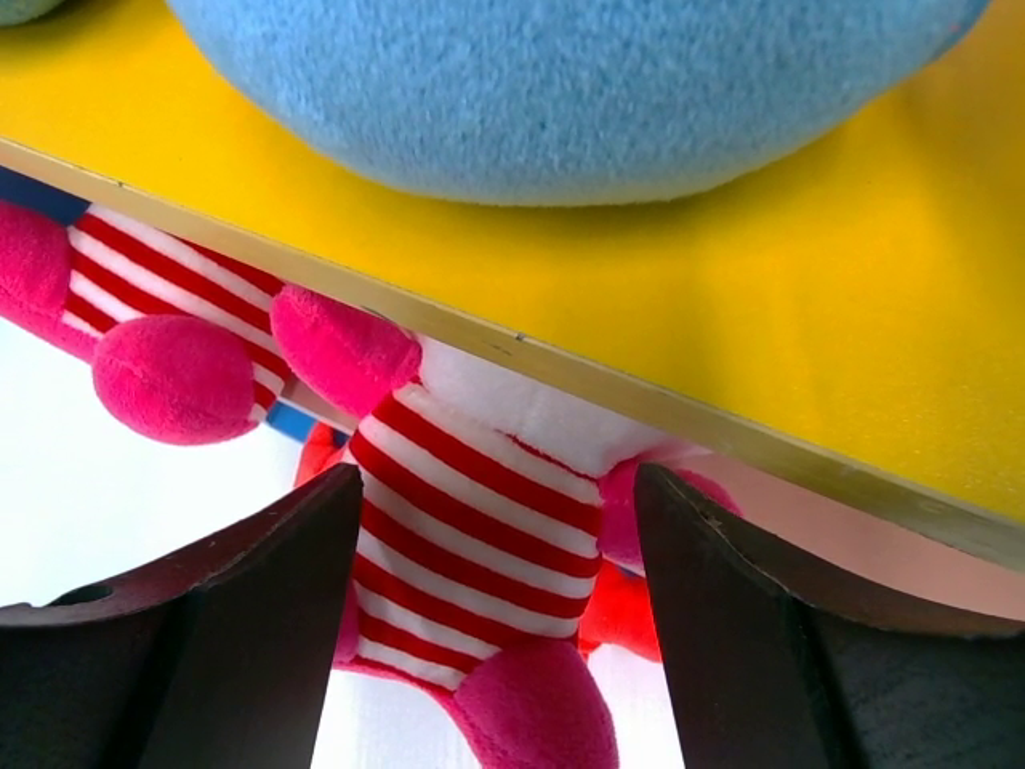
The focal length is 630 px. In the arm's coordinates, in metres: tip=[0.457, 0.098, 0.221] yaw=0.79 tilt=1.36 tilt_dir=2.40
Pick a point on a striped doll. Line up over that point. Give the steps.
Striped doll: pixel (168, 321)
Going straight down, the gripper lands at: (496, 474)
Offset right in the picture ≈ -0.095 m
Offset up in the picture ≈ 0.049 m
Picture right, in the arm's axes = (cos(yaw), sin(yaw)) = (cos(0.79), sin(0.79)) = (0.704, 0.710)
Picture up, in the arm's axes = (-sin(yaw), cos(yaw)) = (-0.710, 0.704)
Move = offset right × picture right + offset up × picture up = -0.095 × (0.704, 0.710) + 0.049 × (-0.710, 0.704) = (-0.102, -0.033) m
New position = tip + move = (0.457, 0.098) + (-0.102, -0.033) = (0.355, 0.065) m
Distance to move = √((-0.102)² + (-0.033)²) = 0.107 m
Already lined up (within 0.02 m)? 0.107 ≥ 0.02, so no
